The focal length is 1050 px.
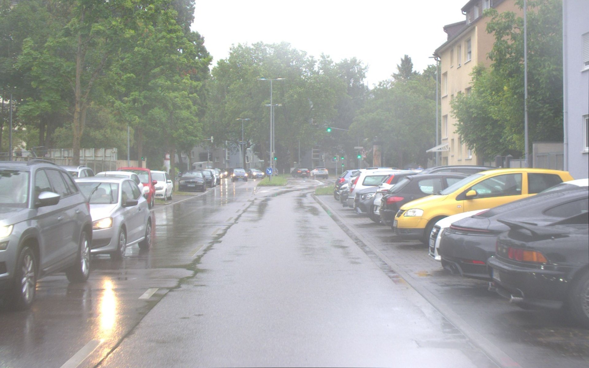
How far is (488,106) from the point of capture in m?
51.6

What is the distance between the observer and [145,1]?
1272 inches

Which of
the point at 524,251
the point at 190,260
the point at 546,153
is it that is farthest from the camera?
the point at 546,153

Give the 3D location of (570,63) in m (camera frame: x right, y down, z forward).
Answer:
(11.40, -4.75, 43.17)

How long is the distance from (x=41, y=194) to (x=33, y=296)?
135 cm

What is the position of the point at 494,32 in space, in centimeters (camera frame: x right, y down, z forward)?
(1055, -767, 5488)

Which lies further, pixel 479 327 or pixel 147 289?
pixel 147 289

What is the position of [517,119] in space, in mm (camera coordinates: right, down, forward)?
(9681, -2588, 45153)

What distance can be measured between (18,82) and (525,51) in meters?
20.9

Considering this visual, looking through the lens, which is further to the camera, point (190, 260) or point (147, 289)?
point (190, 260)

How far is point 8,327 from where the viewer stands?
10.5m

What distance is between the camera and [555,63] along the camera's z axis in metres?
42.5

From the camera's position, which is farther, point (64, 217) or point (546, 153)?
point (546, 153)

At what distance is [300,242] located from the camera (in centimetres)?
2167

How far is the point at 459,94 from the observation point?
63455mm

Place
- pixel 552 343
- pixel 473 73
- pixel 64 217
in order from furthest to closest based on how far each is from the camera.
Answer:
pixel 473 73 → pixel 64 217 → pixel 552 343

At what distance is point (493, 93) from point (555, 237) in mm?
41978

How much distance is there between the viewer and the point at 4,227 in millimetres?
11081

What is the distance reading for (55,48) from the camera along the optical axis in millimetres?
33445

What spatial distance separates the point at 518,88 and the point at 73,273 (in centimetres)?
3189

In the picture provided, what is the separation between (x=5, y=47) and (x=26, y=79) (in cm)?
126

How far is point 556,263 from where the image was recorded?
9.80 m

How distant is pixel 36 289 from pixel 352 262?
685 cm
